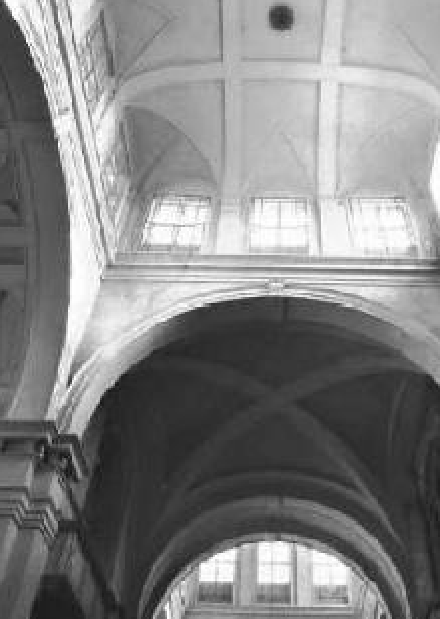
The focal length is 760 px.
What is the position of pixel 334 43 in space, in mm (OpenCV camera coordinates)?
(2433, -5639, 15928)

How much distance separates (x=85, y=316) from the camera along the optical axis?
1384 centimetres

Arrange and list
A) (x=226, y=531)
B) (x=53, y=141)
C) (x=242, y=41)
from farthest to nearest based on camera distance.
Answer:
(x=226, y=531)
(x=242, y=41)
(x=53, y=141)

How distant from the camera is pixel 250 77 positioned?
16.7 metres

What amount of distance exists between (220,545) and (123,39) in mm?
13366

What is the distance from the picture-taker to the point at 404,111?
54.4ft

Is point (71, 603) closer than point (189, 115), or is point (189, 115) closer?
point (71, 603)

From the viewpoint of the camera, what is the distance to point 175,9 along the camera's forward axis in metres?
15.6

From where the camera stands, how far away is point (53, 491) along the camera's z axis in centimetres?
1114

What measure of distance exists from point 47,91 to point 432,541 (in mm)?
12891

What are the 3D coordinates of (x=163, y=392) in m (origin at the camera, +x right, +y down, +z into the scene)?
(-1.32, 1.98, 18.24)

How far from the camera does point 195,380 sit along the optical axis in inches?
716

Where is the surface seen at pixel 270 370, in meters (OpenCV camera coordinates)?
(1.20, 1.45, 17.94)

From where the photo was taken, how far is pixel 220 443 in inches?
737

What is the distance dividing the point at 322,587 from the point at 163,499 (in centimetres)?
1726

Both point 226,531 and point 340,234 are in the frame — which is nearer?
point 340,234

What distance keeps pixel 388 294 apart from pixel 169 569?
1007cm

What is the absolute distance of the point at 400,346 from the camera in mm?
14080

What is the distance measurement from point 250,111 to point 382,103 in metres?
2.98

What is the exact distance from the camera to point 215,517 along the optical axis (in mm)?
20484

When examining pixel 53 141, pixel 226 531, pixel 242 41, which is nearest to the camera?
pixel 53 141

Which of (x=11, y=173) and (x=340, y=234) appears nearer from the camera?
(x=11, y=173)

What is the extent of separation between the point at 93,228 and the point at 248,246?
11.8 ft
